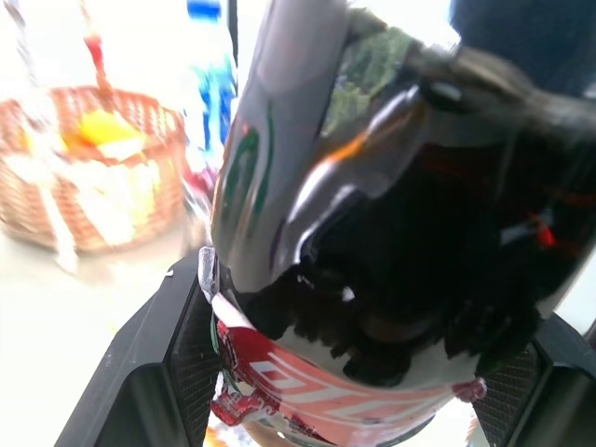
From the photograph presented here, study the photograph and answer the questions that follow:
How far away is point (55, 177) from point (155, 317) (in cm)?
31.2

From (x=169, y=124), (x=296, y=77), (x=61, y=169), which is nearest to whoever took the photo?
(x=296, y=77)

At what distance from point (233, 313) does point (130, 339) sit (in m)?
0.02

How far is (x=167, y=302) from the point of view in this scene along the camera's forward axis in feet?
0.22

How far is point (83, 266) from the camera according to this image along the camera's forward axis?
0.36m

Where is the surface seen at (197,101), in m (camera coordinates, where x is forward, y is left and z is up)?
(0.456, 0.126, 0.155)

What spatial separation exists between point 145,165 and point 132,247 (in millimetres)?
92

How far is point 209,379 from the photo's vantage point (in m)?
0.07

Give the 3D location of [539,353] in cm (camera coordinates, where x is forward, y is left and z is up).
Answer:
(6.2, -4.1, -2.2)

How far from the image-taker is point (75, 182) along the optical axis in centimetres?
31.9

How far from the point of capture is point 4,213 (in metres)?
0.35

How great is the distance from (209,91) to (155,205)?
0.559 ft

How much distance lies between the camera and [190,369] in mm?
64

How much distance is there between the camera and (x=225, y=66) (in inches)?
17.98

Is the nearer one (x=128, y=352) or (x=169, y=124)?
(x=128, y=352)

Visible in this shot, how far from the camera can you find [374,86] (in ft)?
0.17

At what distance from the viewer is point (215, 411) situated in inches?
2.89

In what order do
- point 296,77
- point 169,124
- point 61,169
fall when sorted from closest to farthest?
point 296,77 < point 61,169 < point 169,124

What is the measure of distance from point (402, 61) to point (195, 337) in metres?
0.06

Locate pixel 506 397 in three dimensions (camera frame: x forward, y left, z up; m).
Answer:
(0.067, -0.039, -0.032)

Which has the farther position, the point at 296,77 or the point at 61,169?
the point at 61,169
